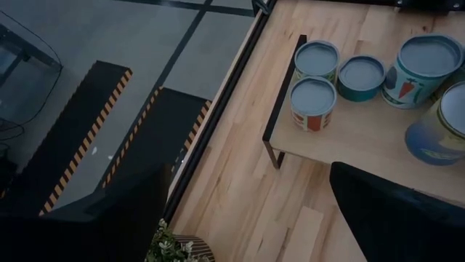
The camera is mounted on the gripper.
What's the distance to the blue-topped can near (x=434, y=135) from the camera position? Use inches. Reply in plain English. Answer: The camera is 10.3 inches from the blue-topped can near (x=434, y=135).
Report the distance the round grey-topped metal can near (x=317, y=54) lies ahead of the fingertips along the gripper's heading. Use inches. Reply in plain English. Answer: Still 11.2 inches.
Side offset from my fingertips to the round grey-topped metal can near (x=317, y=54)? Use inches. Reply in plain English. Answer: Around 4.6 inches to the right.
Is the blue-topped can near (x=434, y=135) on the gripper's right or left side? Reply in plain English. Answer: Right for the blue-topped can near (x=434, y=135).
vertical offset, wrist-cam image, gripper line to the round grey-topped metal can near (x=317, y=54)
Use inches. Reply in plain English. Answer: Nudge it 1.8 inches up.
